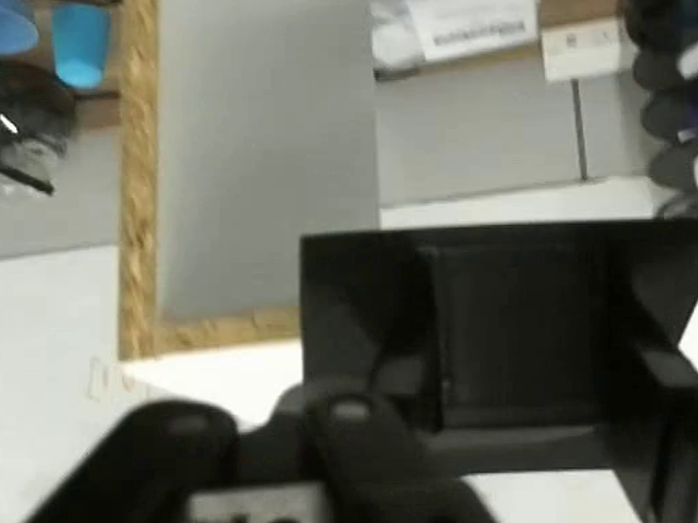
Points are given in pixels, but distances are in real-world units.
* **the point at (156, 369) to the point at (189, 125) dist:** 0.079 metres
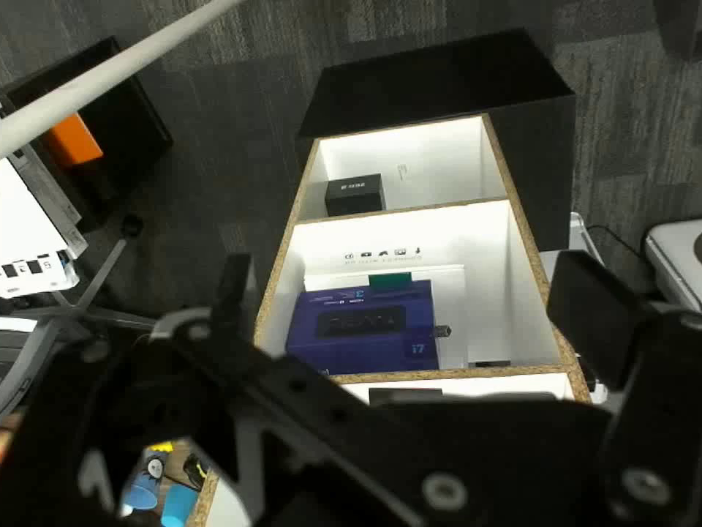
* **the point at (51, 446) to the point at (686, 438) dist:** 0.095 metres
